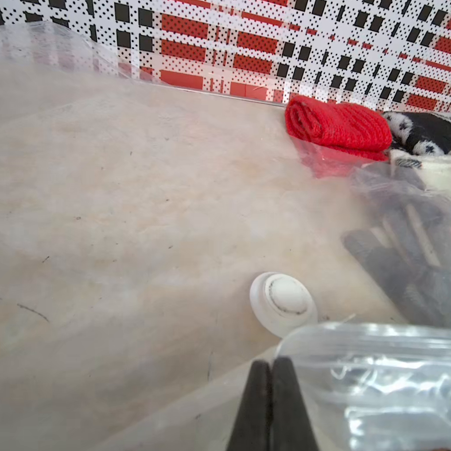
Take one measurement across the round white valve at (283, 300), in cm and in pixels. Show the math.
True size ≈ 4.9 cm
Opposite edges: (254, 314), (308, 289)
Size in the image = √((308 - 254)² + (314 - 289)²) = 60 px
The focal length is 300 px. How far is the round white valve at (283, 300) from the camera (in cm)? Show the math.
Depth = focal length · true size / size in the image = 300 · 4.9 / 60 = 24.5 cm
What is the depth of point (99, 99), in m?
0.380
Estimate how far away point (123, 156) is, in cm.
31.0
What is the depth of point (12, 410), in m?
0.149
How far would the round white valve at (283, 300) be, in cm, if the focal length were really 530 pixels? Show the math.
Depth = focal length · true size / size in the image = 530 · 4.9 / 60 = 43.3 cm
